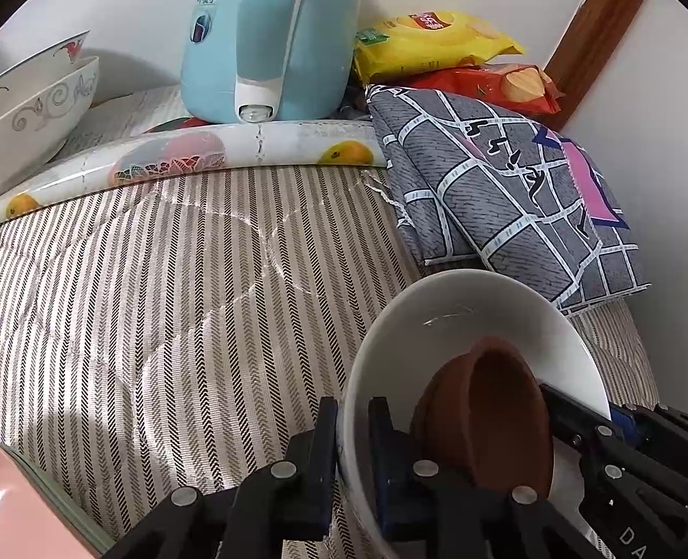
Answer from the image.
### Give the 3D distance separating the white bowl @ column 461, row 318 and the smaller brown bowl @ column 504, row 411. Report lengths in millimetres. Answer in a sentence.
They're about 44 millimetres apart.

### Which lies at a shorter distance from the camera: the spot at column 484, row 225 or the white bowl @ column 461, row 318? Answer in a sentence.
The nearer one is the white bowl @ column 461, row 318.

### The spot at column 153, row 450 — depth? Report lengths in millimetres. Answer in a sentence.
The camera is 105 millimetres from the spot at column 153, row 450.

### Which has the larger depth value, the spot at column 339, row 537 or the spot at column 542, row 341? Answer in a sentence.
That's the spot at column 542, row 341.

